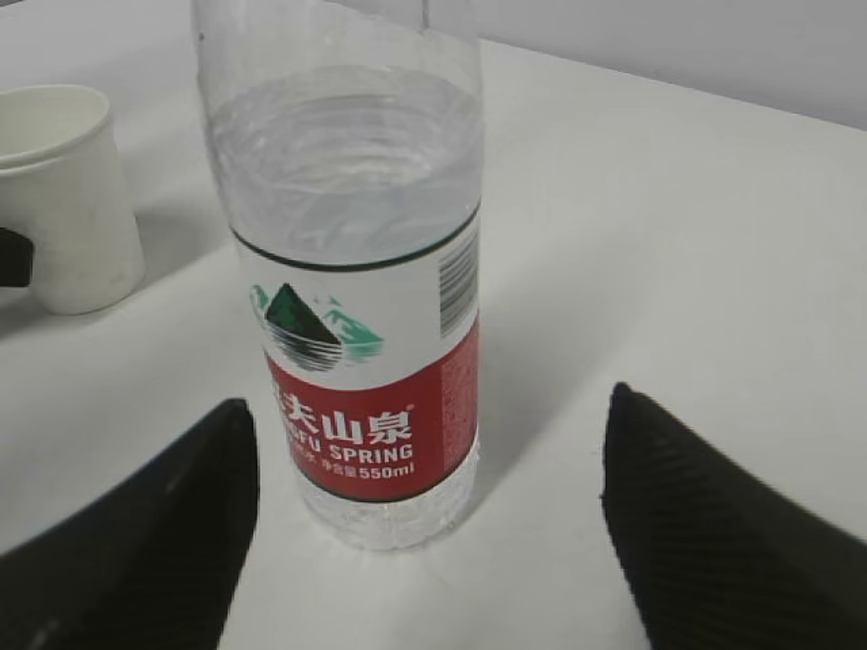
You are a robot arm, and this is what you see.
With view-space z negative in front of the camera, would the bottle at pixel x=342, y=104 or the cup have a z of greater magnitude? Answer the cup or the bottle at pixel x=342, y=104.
the cup

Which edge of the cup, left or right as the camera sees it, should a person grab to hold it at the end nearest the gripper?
right

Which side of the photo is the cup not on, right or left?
right

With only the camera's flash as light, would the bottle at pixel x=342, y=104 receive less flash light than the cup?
no

